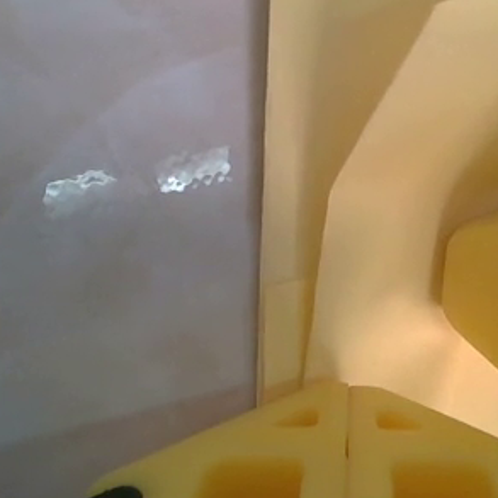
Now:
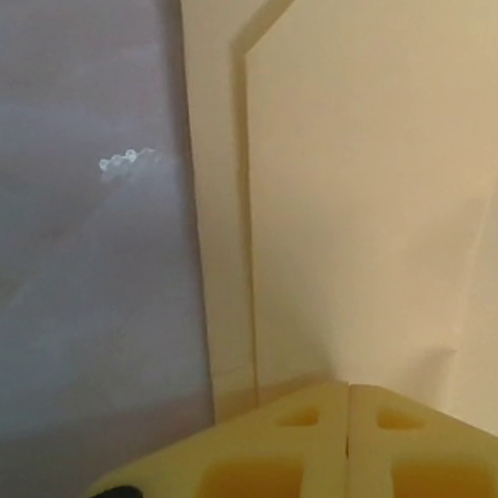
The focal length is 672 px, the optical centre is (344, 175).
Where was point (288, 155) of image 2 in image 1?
[300, 71]
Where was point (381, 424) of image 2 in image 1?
on the gripper
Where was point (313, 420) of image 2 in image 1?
on the gripper
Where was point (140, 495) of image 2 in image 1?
on the gripper
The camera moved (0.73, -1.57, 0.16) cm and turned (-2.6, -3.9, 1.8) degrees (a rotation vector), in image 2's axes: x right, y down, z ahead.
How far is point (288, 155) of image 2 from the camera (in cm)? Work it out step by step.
Same point in image 1: (300, 71)
Lens distortion: small
Corrected for the turn = (300, 71) rotated by (2.6, 3.9, -1.8) degrees = (342, 41)
Shift in y = 41 - 155 = -114 px
Pixels from centre = 41 - 175 = -134 px
Depth = (focal length · move down - pixels from centre · move ahead) / shift = (672 · (-1.57) - (-134) · 0.16) / (-114) = (-1055.04 - (-21.44)) / (-114) = -1033.6 / (-114) = 9.1 cm
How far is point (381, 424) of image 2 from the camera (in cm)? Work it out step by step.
Same point in image 1: it moves with the camera, so can't triangulate
Depth by eye ≈ 8.0 cm
